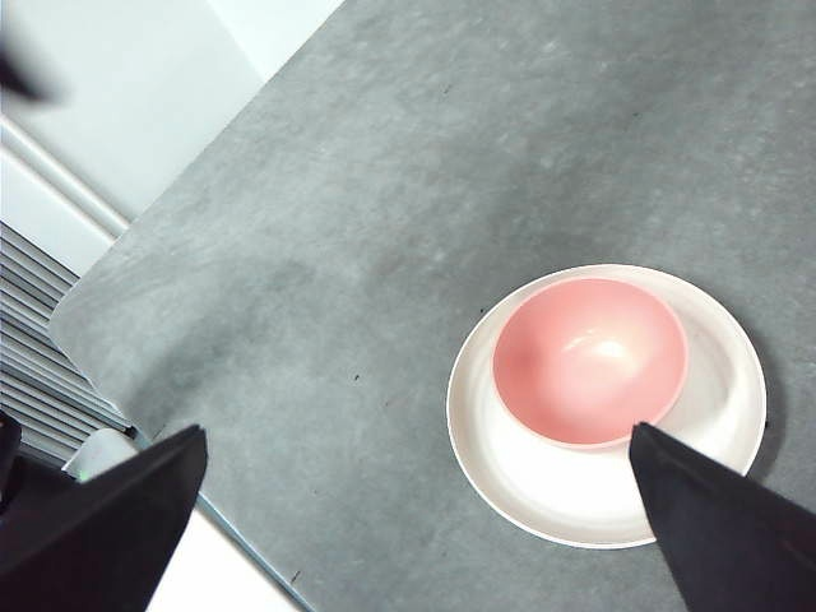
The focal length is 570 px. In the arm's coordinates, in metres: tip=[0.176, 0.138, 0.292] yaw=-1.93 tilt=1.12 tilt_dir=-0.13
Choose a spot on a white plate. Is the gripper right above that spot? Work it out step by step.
White plate: at (576, 497)
Spot straight below the gripper: below the picture
Error right in the picture ≈ -0.013 m
Error up in the picture ≈ 0.086 m
Picture right, in the arm's axes = (cos(yaw), sin(yaw)) = (cos(-1.93), sin(-1.93)) = (-0.352, -0.936)
Picture up, in the arm's axes = (-sin(yaw), cos(yaw)) = (0.936, -0.352)
Move = error right * picture right + error up * picture up = -0.013 * (-0.352, -0.936) + 0.086 * (0.936, -0.352) = (0.085, -0.018) m
New position = tip + move = (0.176, 0.138) + (0.085, -0.018) = (0.261, 0.120) m
Length of the move = sqrt(0.085^2 + (-0.018)^2) = 0.087 m
Lined up (within 0.02 m)? 0.087 >= 0.02, so no
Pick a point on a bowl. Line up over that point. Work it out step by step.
Bowl: at (590, 356)
Spot straight below the gripper: below the picture
Error right in the picture ≈ 0.015 m
Error up in the picture ≈ 0.188 m
Picture right, in the arm's axes = (cos(yaw), sin(yaw)) = (cos(-1.93), sin(-1.93)) = (-0.352, -0.936)
Picture up, in the arm's axes = (-sin(yaw), cos(yaw)) = (0.936, -0.352)
Move = error right * picture right + error up * picture up = 0.015 * (-0.352, -0.936) + 0.188 * (0.936, -0.352) = (0.171, -0.080) m
New position = tip + move = (0.176, 0.138) + (0.171, -0.080) = (0.347, 0.058) m
Length of the move = sqrt(0.171^2 + (-0.080)^2) = 0.189 m
Already lined up (within 0.02 m)? 0.189 >= 0.02, so no
